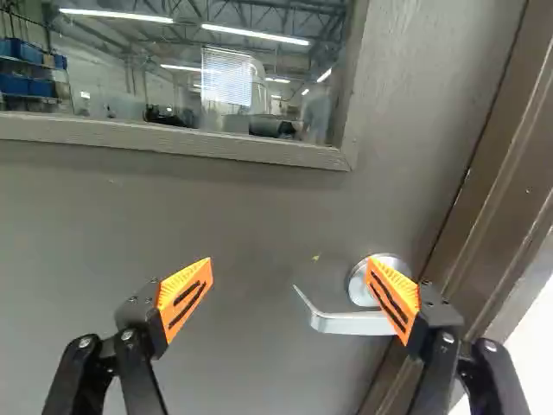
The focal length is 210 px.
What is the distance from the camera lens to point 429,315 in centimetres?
11.4

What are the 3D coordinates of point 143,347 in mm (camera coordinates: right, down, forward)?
(-69, 64, 100)

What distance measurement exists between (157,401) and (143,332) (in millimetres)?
42

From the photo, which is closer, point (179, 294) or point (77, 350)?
point (77, 350)

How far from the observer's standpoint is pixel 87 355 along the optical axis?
93 mm

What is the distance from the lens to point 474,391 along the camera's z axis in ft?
0.317

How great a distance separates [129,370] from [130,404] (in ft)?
0.051

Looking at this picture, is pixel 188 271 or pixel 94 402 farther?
pixel 188 271

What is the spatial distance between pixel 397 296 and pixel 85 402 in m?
0.166

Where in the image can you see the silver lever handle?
(354, 323)

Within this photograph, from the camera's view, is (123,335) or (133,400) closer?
(133,400)

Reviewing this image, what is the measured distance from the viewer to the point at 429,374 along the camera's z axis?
87 millimetres

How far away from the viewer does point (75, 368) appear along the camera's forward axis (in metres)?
0.087

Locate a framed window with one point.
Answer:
[199,150]

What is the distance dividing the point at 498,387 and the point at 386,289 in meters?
0.071

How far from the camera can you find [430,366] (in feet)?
0.299

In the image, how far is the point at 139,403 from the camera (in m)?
0.077

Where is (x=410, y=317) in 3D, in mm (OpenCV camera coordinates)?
(73, 58, 118)

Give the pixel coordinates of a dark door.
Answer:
(241, 216)

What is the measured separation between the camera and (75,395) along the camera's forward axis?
7.7cm
